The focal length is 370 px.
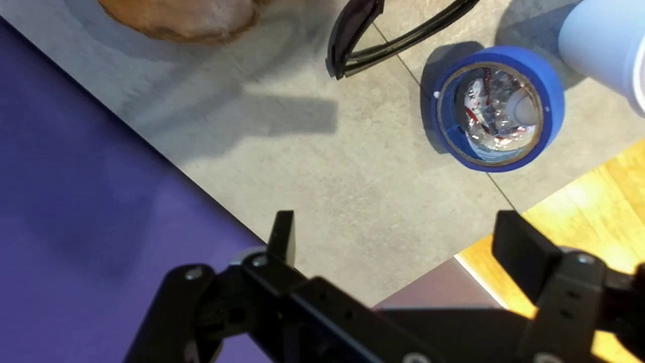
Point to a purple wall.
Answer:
(101, 227)

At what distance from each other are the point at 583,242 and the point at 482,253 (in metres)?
0.39

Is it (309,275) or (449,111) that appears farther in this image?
(309,275)

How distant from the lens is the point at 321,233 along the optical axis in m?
0.39

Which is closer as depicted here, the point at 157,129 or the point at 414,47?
the point at 414,47

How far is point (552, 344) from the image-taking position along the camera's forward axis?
0.239 feet

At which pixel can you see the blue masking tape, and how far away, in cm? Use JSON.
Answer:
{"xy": [550, 101], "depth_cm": 24.2}

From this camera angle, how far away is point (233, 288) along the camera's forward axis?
0.365ft

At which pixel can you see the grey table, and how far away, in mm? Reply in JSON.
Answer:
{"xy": [363, 201], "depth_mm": 371}

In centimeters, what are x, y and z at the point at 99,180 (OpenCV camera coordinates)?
(-18.9, -0.3, 31.0)

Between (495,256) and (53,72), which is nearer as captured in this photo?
(495,256)

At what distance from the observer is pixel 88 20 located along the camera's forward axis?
301 mm

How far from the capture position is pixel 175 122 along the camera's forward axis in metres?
0.34

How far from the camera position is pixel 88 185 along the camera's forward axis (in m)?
0.30

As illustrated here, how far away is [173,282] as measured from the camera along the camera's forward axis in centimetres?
10.4

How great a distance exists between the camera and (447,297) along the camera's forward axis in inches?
37.48

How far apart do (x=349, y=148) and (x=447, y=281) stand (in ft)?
2.66

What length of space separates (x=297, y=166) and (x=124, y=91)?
0.545 ft

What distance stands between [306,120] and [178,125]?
4.65 inches

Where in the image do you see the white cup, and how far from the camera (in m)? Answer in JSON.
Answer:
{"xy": [599, 45], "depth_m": 0.243}

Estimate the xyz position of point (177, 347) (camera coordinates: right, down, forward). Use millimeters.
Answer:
(-32, 36, 81)
